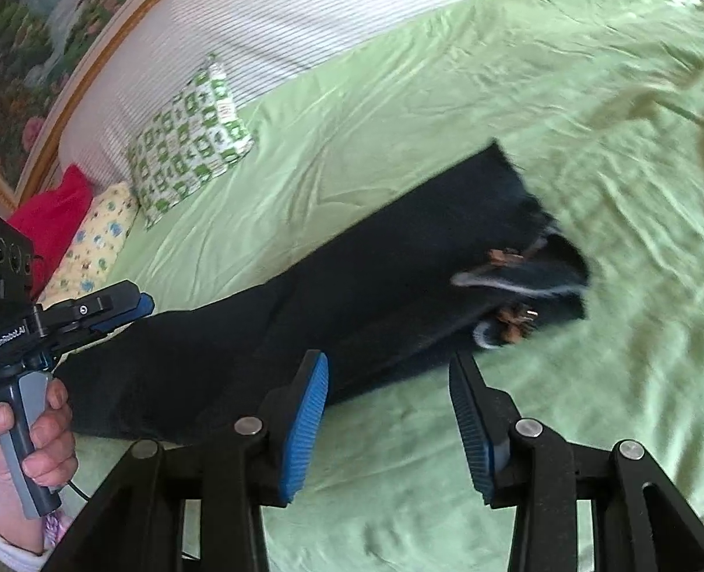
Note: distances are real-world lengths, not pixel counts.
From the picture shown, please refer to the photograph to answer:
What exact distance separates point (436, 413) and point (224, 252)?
367mm

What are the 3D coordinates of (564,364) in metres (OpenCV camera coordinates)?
(0.082, 0.032, 0.121)

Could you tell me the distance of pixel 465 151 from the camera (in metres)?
0.264

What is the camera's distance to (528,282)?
0.410ft

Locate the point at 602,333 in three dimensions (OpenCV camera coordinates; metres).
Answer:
(0.099, 0.021, 0.116)

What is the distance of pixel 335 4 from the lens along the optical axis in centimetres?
51.1

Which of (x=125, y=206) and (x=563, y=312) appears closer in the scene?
(x=563, y=312)

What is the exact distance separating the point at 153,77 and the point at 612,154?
81.6cm

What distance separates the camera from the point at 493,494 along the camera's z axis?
6.5 cm

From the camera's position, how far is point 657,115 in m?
0.145

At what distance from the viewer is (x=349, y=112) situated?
0.484 meters

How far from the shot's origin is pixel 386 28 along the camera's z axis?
0.536 meters

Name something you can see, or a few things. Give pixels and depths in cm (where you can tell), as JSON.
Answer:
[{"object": "patterned pillow", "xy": [187, 139], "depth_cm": 62.0}, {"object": "pants", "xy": [391, 279]}]

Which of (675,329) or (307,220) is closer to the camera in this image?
(675,329)

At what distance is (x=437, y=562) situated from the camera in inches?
4.36

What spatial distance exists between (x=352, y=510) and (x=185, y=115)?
728 mm

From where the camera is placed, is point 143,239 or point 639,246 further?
point 143,239

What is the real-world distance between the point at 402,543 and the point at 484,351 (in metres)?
0.094
